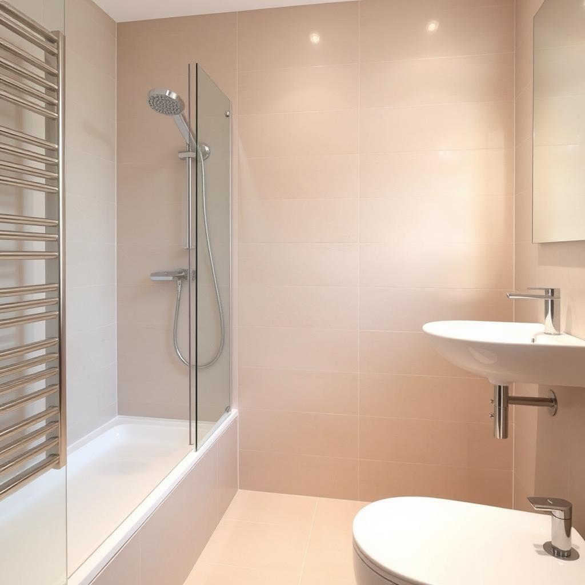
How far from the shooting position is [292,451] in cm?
218

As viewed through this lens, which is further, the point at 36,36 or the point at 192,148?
the point at 192,148

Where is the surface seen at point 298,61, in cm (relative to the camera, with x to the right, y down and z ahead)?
(3, -109, 209)

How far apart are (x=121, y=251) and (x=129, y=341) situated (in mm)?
439

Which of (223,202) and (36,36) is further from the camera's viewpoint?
(223,202)

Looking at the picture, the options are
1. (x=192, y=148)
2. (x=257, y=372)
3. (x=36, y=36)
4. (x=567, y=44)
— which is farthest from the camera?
(x=257, y=372)

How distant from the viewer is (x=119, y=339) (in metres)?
2.14

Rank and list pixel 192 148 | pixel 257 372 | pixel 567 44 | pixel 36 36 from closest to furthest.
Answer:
pixel 36 36 → pixel 567 44 → pixel 192 148 → pixel 257 372

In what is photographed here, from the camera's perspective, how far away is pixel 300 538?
1858mm

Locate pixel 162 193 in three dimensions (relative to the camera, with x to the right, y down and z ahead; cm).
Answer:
(-61, -46, 207)

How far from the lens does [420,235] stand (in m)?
2.02

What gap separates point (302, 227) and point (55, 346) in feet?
4.27

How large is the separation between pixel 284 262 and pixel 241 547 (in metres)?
1.24

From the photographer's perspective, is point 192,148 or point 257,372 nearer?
point 192,148

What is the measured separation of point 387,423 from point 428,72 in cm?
162

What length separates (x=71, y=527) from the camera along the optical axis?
1312 millimetres

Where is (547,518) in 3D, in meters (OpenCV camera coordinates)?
(0.71, 0.63, 1.23)

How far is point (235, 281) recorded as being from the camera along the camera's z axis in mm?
2189

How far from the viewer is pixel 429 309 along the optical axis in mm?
2027

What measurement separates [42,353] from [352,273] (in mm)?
1339

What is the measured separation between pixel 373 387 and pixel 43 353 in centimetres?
142

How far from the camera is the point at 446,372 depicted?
6.66 ft

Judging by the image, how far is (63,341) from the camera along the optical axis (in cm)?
105
